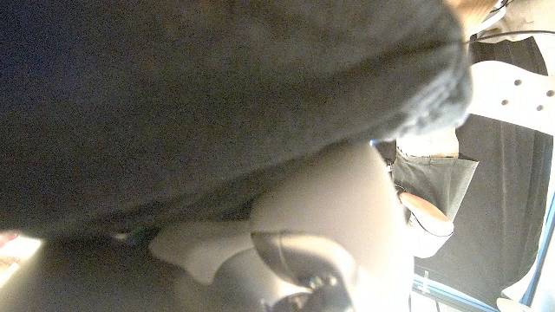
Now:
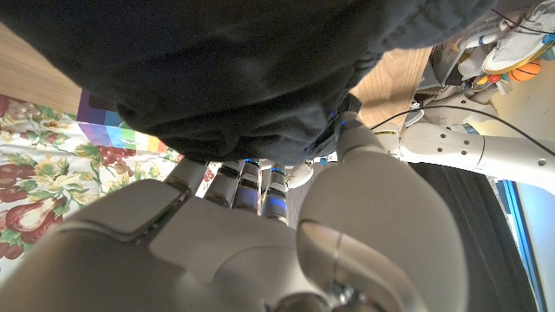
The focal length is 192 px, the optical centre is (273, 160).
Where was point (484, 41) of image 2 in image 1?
out of view
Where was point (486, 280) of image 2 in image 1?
[497, 213]
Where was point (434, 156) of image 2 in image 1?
[490, 108]
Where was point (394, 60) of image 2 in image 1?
out of view
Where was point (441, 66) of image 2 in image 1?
out of view
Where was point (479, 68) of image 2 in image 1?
out of view
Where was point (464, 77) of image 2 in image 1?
out of view
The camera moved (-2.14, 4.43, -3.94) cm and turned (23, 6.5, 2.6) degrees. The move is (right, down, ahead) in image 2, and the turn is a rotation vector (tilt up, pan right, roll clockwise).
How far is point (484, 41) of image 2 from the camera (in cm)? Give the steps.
In image 1: out of view, so can't triangulate
Estimated depth ≈ 116.3 cm
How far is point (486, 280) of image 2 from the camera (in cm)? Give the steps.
In image 1: (497, 213)
Lens distortion: small, but non-square pixels can throw off triangulation
Estimated depth ≈ 126.0 cm
